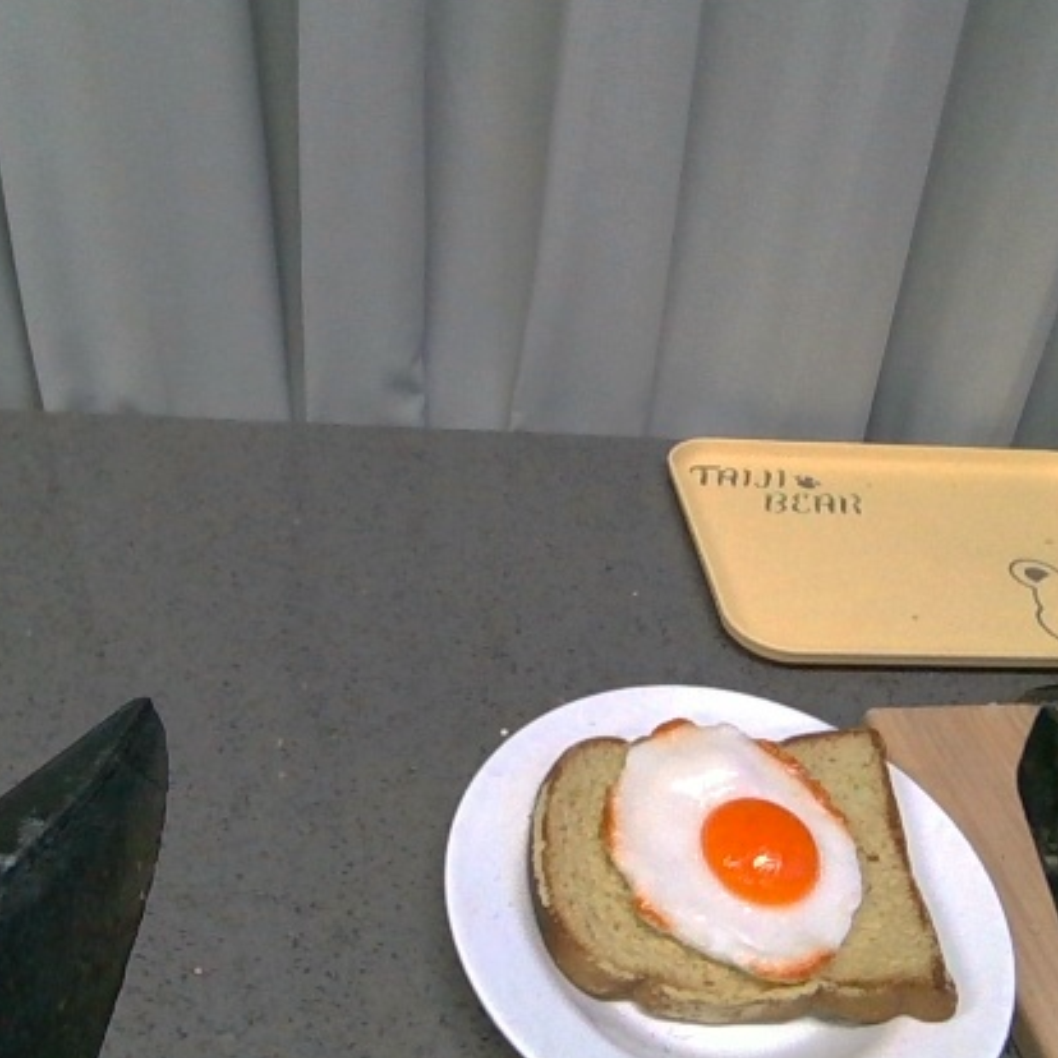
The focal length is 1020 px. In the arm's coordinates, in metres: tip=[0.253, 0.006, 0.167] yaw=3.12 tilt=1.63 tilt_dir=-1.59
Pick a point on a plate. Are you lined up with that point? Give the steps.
Plate: pixel (520, 997)
Spot straight below the gripper: below the image
Gap right in the image ≈ 0.008 m
Gap up in the image ≈ 0.149 m
Image right, in the arm's axes = (cos(yaw), sin(yaw)) = (cos(3.12), sin(3.12)) = (-1.000, 0.022)
Image up, in the arm's axes = (-sin(yaw), cos(yaw)) = (-0.022, -1.000)
Move = gap right * image right + gap up * image up = 0.008 * (-1.000, 0.022) + 0.149 * (-0.022, -1.000) = (-0.011, -0.149) m
Goal = tip + move = (0.253, 0.006) + (-0.011, -0.149) = (0.242, -0.143) m
Length of the move = sqrt((-0.011)^2 + (-0.149)^2) = 0.149 m
Lined up (within 0.02 m)? 0.149 >= 0.02, so no
